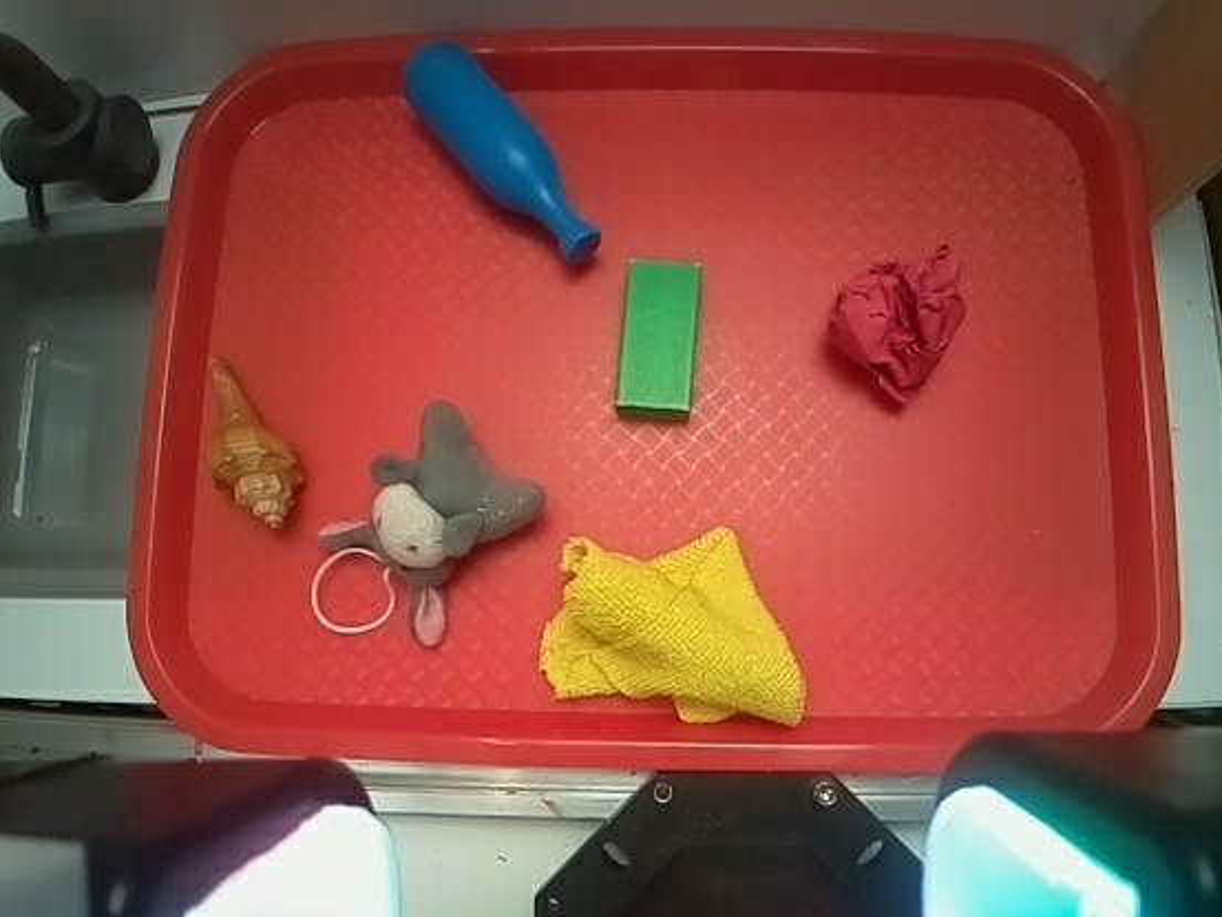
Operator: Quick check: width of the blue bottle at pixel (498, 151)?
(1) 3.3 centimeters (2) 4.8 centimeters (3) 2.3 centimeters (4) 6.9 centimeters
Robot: (1)
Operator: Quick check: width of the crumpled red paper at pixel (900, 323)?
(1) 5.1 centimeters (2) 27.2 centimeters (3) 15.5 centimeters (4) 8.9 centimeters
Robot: (1)
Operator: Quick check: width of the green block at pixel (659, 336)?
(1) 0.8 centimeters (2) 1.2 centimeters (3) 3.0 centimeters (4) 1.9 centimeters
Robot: (3)
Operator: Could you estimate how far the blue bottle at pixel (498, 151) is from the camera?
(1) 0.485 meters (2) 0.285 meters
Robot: (2)
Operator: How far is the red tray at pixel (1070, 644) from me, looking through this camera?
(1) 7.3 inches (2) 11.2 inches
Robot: (2)
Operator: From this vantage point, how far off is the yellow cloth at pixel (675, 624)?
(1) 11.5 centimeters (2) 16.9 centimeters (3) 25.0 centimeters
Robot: (3)
